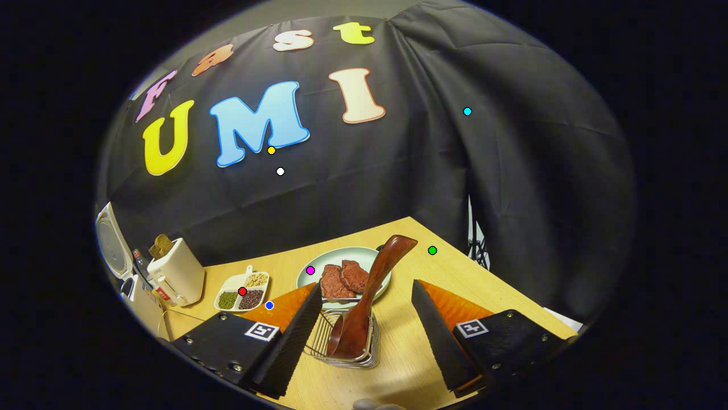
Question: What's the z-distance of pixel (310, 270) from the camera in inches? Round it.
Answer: ~15 in

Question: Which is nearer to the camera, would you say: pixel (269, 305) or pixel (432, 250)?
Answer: pixel (269, 305)

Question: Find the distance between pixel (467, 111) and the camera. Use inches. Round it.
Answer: ~20 in

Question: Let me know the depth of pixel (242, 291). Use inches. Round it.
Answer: ~12 in

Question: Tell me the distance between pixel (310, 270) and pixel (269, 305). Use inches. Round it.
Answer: ~12 in

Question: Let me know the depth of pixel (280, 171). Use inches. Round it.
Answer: ~21 in

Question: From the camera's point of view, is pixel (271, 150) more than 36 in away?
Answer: no

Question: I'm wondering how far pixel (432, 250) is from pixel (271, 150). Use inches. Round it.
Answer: ~23 in

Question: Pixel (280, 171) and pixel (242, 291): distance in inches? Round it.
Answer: ~17 in

